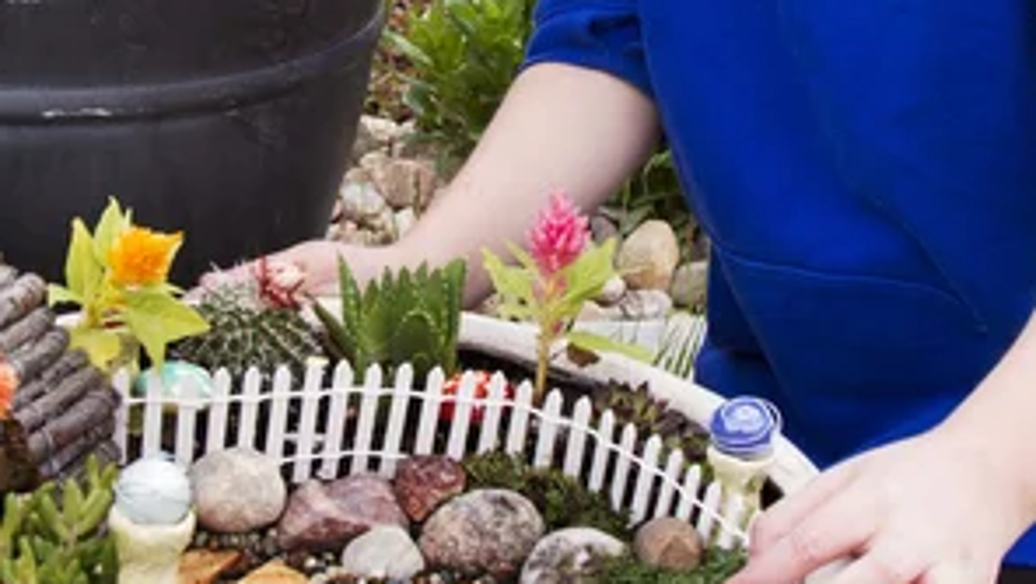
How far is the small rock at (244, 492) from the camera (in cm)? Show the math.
Opposite edges: (191, 492), (287, 492)
Actual span ≈ 7.0 cm
Span in the image = 287 - 191 = 96 px
Focal length ≈ 2320 px
Depth = focal length * actual span / span in the image = 2320 * 7.0 / 96 = 169.2 cm
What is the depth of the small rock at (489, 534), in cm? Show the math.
Opposite edges: (420, 532), (543, 532)
Actual span ≈ 9.0 cm
Span in the image = 543 - 420 = 123 px
Depth = focal length * actual span / span in the image = 2320 * 9.0 / 123 = 169.8 cm
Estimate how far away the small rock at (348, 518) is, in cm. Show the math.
Opposite edges: (275, 531), (404, 514)
Actual span ≈ 9.7 cm
Span in the image = sqrt((404 - 275)^2 + (531 - 514)^2) = 130 px
Depth = focal length * actual span / span in the image = 2320 * 9.7 / 130 = 173.1 cm
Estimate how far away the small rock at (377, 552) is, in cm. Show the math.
Opposite edges: (340, 561), (424, 561)
Actual span ≈ 6.1 cm
Span in the image = 424 - 340 = 84 px
Depth = focal length * actual span / span in the image = 2320 * 6.1 / 84 = 168.5 cm
